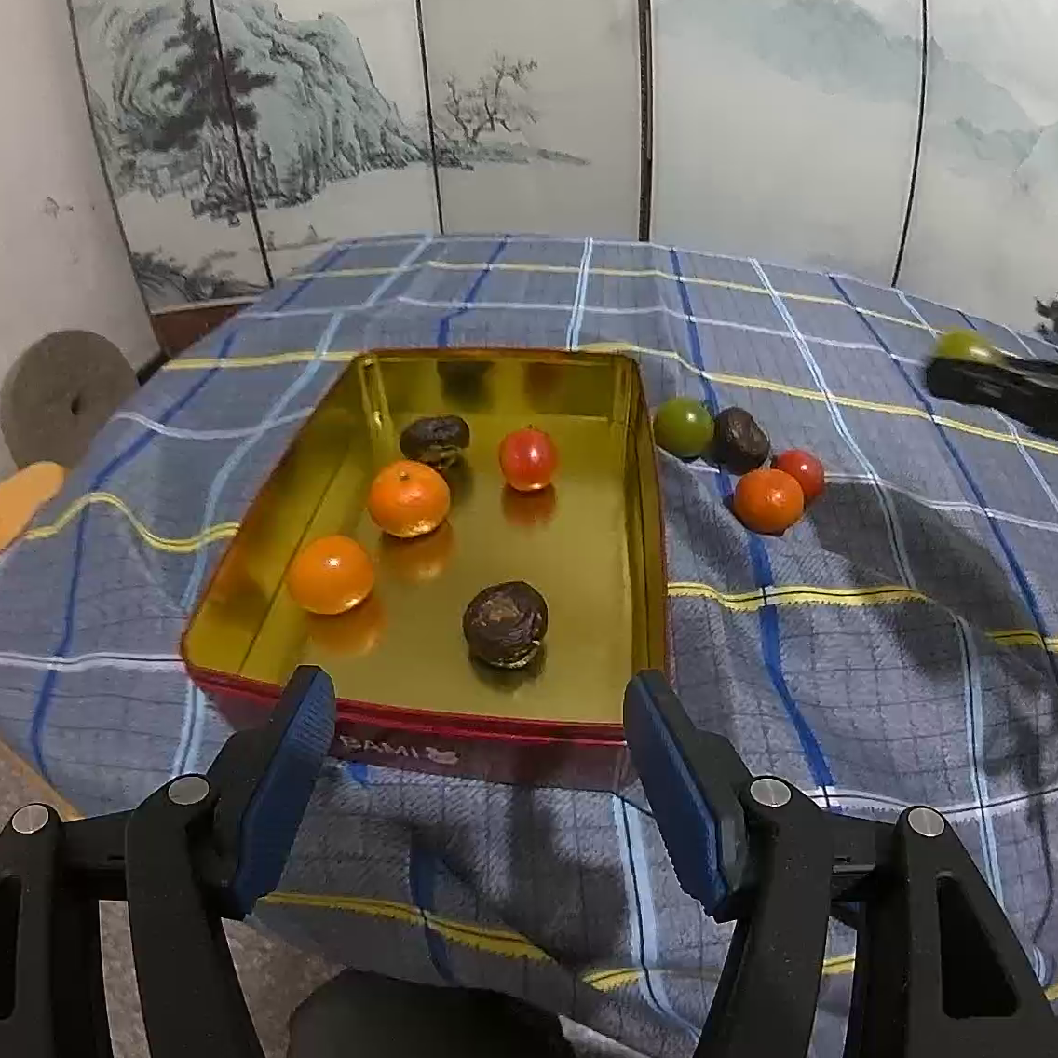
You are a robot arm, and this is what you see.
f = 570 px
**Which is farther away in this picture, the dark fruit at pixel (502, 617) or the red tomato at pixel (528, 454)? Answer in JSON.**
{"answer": "red tomato"}

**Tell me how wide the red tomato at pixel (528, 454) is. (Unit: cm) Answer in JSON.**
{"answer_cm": 3.1}

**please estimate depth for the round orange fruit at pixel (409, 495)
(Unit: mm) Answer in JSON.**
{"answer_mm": 275}

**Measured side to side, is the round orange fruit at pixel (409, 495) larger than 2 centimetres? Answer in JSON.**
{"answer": true}

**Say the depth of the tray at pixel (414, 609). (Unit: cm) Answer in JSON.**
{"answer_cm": 26.2}

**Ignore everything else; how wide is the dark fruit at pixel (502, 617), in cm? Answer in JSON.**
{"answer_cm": 3.3}

